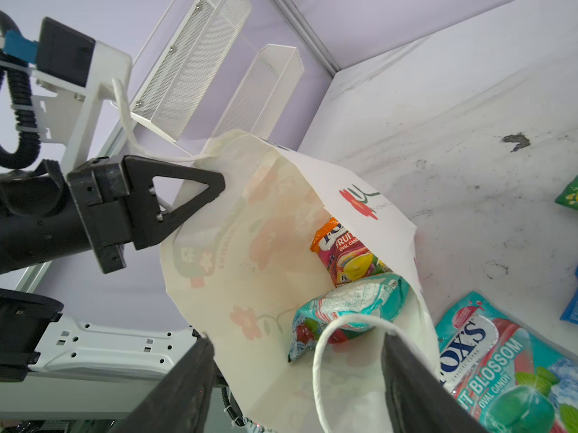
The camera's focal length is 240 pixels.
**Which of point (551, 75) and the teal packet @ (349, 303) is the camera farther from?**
point (551, 75)

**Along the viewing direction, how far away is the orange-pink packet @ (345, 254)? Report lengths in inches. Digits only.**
14.6

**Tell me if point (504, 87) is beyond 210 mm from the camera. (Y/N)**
Y

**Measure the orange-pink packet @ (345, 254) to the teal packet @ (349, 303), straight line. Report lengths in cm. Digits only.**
14.3

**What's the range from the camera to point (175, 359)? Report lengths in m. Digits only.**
0.372

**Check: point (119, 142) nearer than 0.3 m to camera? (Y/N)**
N

